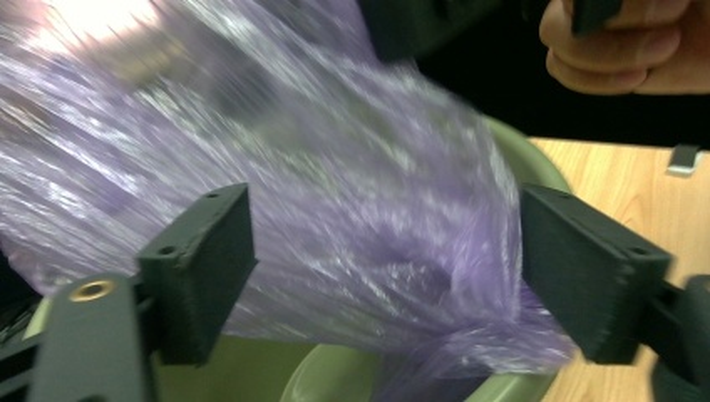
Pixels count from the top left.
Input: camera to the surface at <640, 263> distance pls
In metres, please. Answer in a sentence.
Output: From the lens, the surface at <640, 263> is about 0.065 meters away.
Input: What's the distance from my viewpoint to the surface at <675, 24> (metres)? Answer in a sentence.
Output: The picture puts the surface at <675, 24> at a depth of 0.148 meters.
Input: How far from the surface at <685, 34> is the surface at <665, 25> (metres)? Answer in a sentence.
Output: The distance separating the surface at <665, 25> and the surface at <685, 34> is roughly 0.012 meters.
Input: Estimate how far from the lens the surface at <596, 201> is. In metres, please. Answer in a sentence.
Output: The distance from the camera to the surface at <596, 201> is 0.389 meters.
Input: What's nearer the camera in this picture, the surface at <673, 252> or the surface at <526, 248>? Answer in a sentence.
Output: Out of the surface at <673, 252> and the surface at <526, 248>, closest to the camera is the surface at <526, 248>.
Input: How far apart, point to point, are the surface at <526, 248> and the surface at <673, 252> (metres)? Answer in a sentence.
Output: The vector from the surface at <526, 248> to the surface at <673, 252> has a length of 0.331 meters.
